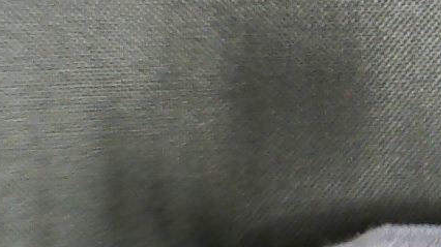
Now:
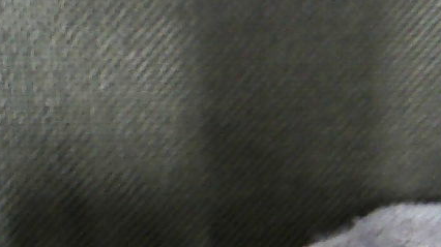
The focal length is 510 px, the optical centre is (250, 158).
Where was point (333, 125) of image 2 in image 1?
[329, 165]
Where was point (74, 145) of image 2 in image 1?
[155, 184]
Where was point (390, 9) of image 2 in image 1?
[362, 87]
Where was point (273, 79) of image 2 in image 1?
[286, 135]
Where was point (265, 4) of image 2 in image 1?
[279, 88]
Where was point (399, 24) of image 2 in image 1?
[368, 96]
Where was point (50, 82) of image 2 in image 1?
[140, 143]
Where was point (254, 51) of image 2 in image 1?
[273, 118]
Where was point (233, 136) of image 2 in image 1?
[261, 175]
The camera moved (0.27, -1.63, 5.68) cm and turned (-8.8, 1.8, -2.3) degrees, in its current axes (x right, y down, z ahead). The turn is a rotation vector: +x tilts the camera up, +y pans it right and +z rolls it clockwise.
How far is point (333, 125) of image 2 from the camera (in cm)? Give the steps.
Same point in image 1: (329, 165)
Lens distortion: small
Without the rotation = (329, 165) rotated by (8.8, -1.8, 2.3) degrees = (315, 89)
Parallax in y = 89 − 125 = -36 px
Pixels from centre = 89 − 158 = -69 px
Depth = (focal length × move down − pixels from centre × move ahead) / parallax = (510 × (-1.63) − (-69) × 5.68) / (-36) = (-831.3 − (-391.92)) / (-36) = -439.38 / (-36) = 12.2 cm
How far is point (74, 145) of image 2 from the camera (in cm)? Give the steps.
Same point in image 1: (155, 184)
Lens distortion: small
Without the rotation = (155, 184) rotated by (8.8, -1.8, 2.3) degrees = (138, 101)
Parallax in x = 138 − 74 = 64 px
Pixels from centre = 138 − 250 = -112 px
Depth = (focal length × move right − pixels from centre × move ahead) / parallax = (510 × 0.27 − (-112) × 5.68) / 64 = (137.7 − (-636.16)) / 64 = 773.86 / 64 = 12.1 cm
